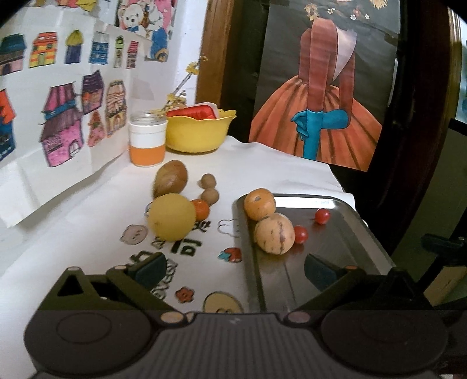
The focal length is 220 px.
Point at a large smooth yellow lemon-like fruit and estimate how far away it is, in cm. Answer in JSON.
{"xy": [172, 213], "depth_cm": 23.3}
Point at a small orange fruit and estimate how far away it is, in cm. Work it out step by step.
Location: (201, 207)
Opposite edges: (198, 199), (204, 220)
Span in pixels = sqrt((204 - 198)^2 + (220 - 199)^2) = 22 px
Actual span: about 3.0 cm
Distance = focal length * actual span / span in pixels = 220 * 3.0 / 22 = 30.0 cm
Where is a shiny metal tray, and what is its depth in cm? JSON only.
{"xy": [279, 286], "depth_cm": 21.9}
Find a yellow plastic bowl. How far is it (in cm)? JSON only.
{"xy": [188, 134], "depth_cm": 46.2}
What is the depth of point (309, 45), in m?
0.651
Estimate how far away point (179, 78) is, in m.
0.580
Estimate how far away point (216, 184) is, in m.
0.407
